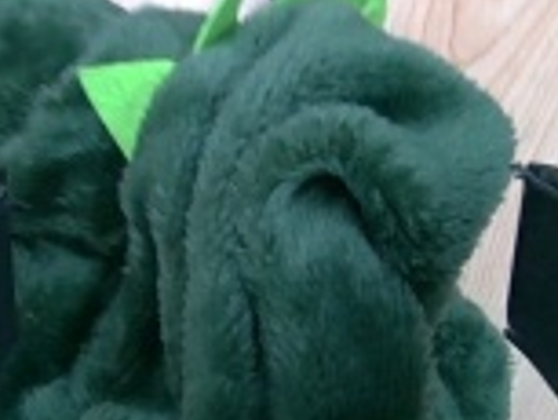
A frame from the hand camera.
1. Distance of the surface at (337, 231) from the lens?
3.3in.
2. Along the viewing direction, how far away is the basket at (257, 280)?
Basket not visible.
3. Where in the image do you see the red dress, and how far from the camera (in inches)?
Can't see any red dress.
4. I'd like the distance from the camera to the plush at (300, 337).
3.2in.
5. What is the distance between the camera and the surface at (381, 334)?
3.2in.
